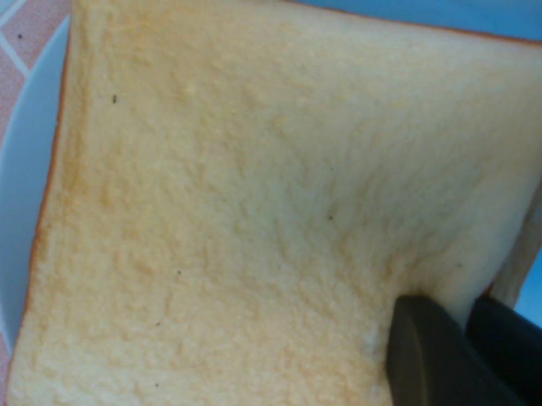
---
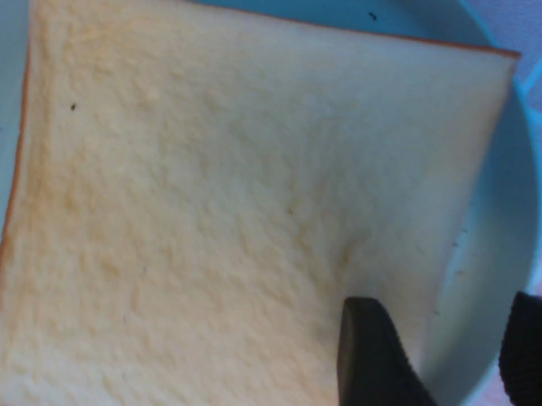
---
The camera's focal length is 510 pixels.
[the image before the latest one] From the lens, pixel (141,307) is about 11.8 centimeters away.
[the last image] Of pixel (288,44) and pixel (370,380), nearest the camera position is pixel (370,380).
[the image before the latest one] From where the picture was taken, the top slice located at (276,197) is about 11.5 centimeters away.
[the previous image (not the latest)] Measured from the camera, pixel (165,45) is 11.4 centimeters away.
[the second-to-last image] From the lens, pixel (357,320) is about 11.6 centimeters away.
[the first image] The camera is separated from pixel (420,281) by 11.2 centimeters.
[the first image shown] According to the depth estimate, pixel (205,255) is 11.7 centimeters from the camera.
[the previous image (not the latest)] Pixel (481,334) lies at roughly 10.4 centimeters from the camera.
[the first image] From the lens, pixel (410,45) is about 10.9 centimeters away.
